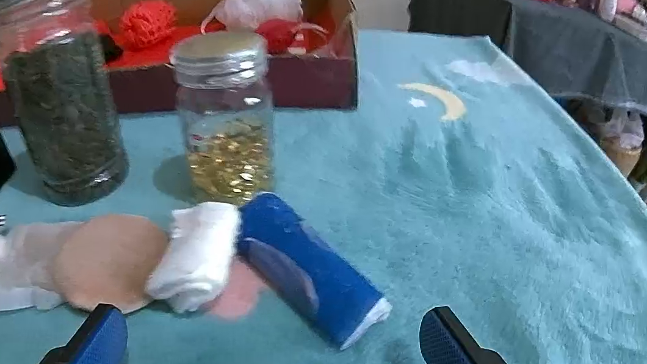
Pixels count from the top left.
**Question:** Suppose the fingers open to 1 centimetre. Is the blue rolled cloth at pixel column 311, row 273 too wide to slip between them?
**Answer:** Yes

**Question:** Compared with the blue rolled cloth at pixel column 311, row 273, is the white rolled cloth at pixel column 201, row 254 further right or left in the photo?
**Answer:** left

